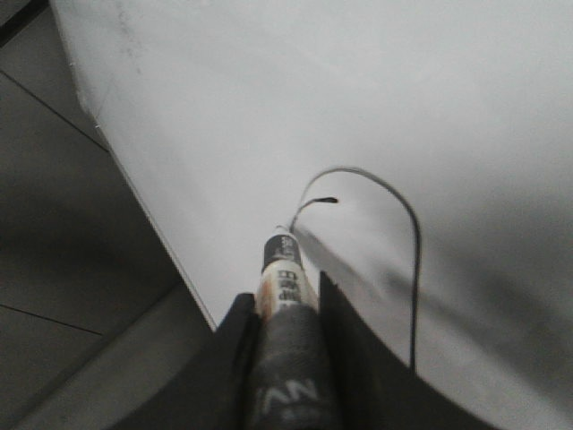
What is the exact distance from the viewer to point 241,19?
0.196m

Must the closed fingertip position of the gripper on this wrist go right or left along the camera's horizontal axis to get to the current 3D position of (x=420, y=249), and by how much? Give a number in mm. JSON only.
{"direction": "right", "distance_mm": 42}

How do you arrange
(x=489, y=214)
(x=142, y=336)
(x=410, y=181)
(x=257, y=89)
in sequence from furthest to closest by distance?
(x=142, y=336) > (x=257, y=89) > (x=410, y=181) > (x=489, y=214)

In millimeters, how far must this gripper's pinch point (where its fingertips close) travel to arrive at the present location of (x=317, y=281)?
101

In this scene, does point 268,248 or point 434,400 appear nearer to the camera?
point 434,400

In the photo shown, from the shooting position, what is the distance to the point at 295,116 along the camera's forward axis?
185 millimetres

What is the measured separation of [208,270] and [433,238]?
295 mm

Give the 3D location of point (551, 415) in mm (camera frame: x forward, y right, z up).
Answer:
(121, 73, -57)

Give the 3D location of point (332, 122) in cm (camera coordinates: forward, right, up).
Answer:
(16.2, 1.8, 3.0)

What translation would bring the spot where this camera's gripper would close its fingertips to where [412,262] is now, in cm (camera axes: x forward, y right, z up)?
(3.4, 4.1, 1.2)

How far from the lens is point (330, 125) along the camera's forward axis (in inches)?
6.44

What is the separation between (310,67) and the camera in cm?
16.3

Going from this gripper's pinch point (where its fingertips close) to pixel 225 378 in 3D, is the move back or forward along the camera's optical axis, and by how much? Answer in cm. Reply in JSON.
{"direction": "back", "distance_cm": 4.2}

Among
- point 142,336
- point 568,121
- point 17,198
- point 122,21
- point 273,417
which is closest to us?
point 273,417

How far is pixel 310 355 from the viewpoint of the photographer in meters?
0.081

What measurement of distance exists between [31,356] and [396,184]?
1.285 m

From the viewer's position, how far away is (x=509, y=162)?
0.106 metres

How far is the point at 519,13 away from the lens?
0.091m

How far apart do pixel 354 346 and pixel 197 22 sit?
0.206 metres

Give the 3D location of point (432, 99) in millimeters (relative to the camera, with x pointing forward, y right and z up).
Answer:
(118, 40, 28)

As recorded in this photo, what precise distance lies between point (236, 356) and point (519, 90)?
82 millimetres

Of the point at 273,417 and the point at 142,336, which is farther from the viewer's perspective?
the point at 142,336

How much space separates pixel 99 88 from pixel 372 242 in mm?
495

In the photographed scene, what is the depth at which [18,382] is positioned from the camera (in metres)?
1.175

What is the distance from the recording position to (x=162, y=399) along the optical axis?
6.8 centimetres

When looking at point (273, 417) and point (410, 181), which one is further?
point (410, 181)

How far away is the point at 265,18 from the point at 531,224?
127 millimetres
